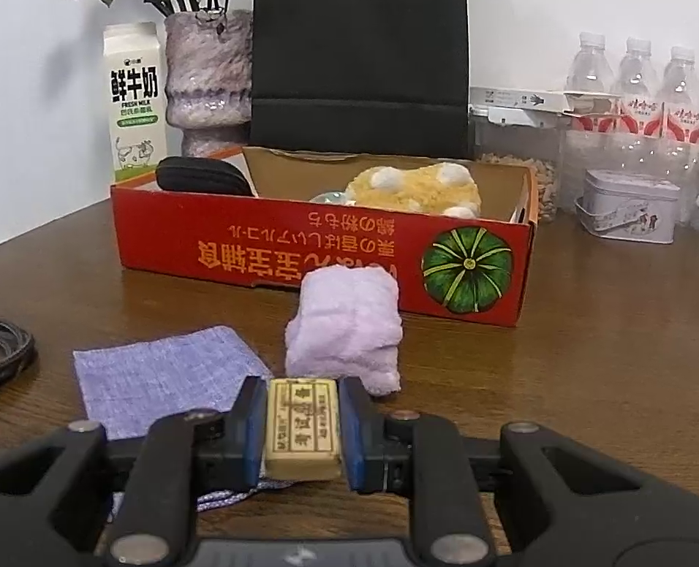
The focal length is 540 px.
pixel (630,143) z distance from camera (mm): 573
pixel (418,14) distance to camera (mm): 525
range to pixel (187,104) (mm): 613
